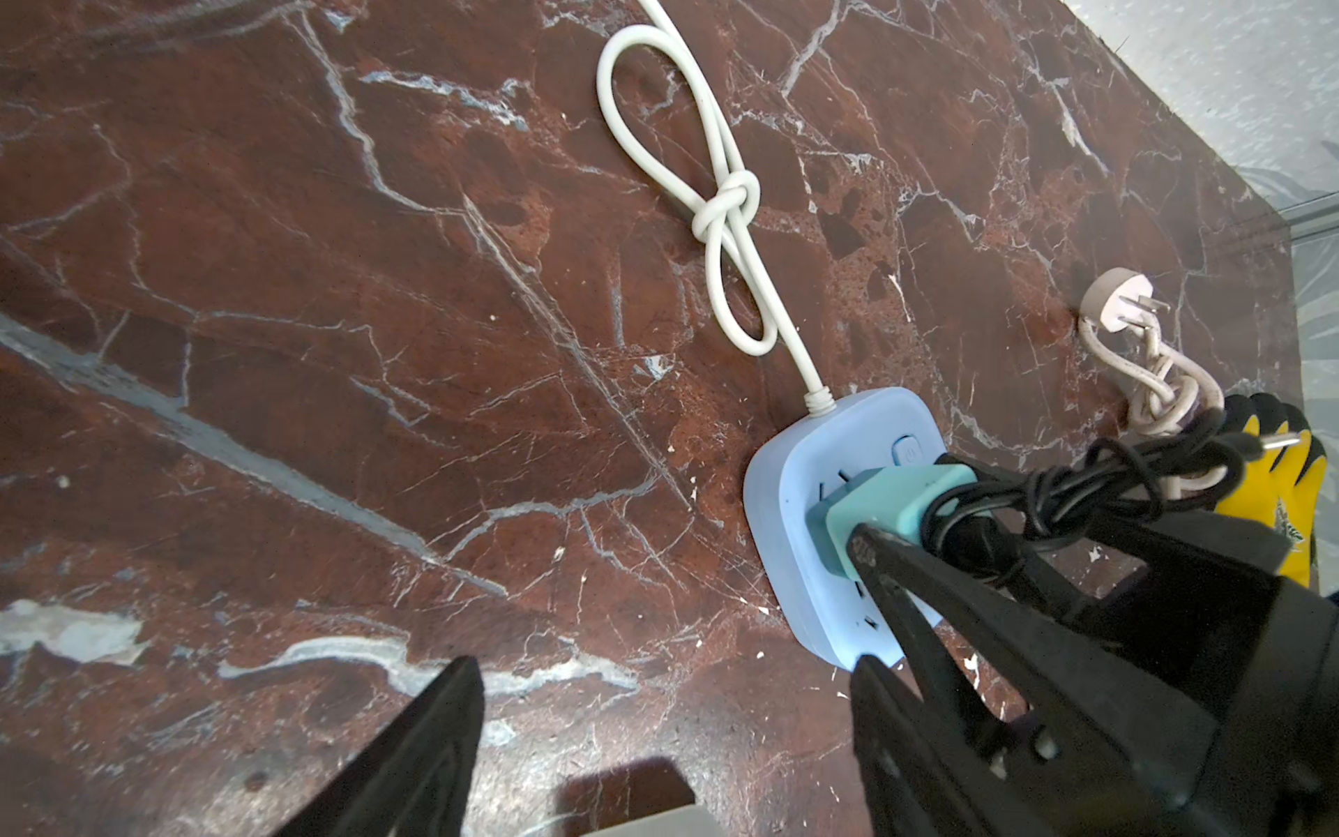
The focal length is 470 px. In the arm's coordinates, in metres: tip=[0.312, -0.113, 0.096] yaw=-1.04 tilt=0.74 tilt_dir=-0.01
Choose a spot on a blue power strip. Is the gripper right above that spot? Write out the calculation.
Blue power strip: pixel (781, 494)
Going straight down, the gripper lands at: (567, 599)
Offset right in the picture ≈ 0.075 m
Offset up in the picture ≈ 0.035 m
Picture right, in the arm's axes = (cos(yaw), sin(yaw)) = (cos(-1.04), sin(-1.04)) = (0.506, -0.862)
Picture up, in the arm's axes = (-sin(yaw), cos(yaw)) = (0.862, 0.506)
Move = offset right × picture right + offset up × picture up = 0.075 × (0.506, -0.862) + 0.035 × (0.862, 0.506) = (0.068, -0.047) m
New position = tip + move = (0.312, -0.113) + (0.068, -0.047) = (0.380, -0.160) m
Length of the move = √(0.068² + (-0.047)²) = 0.083 m
Lined up (within 0.02 m)? 0.083 ≥ 0.02, so no
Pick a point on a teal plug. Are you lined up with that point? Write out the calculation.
Teal plug: pixel (881, 494)
Going straight down, the gripper lands at: (567, 599)
Offset right in the picture ≈ 0.092 m
Offset up in the picture ≈ 0.035 m
Picture right, in the arm's axes = (cos(yaw), sin(yaw)) = (cos(-1.04), sin(-1.04)) = (0.506, -0.862)
Picture up, in the arm's axes = (-sin(yaw), cos(yaw)) = (0.862, 0.506)
Move = offset right × picture right + offset up × picture up = 0.092 × (0.506, -0.862) + 0.035 × (0.862, 0.506) = (0.077, -0.062) m
New position = tip + move = (0.312, -0.113) + (0.077, -0.062) = (0.389, -0.175) m
Length of the move = √(0.077² + (-0.062)²) = 0.099 m
Lined up (within 0.02 m)? 0.099 ≥ 0.02, so no
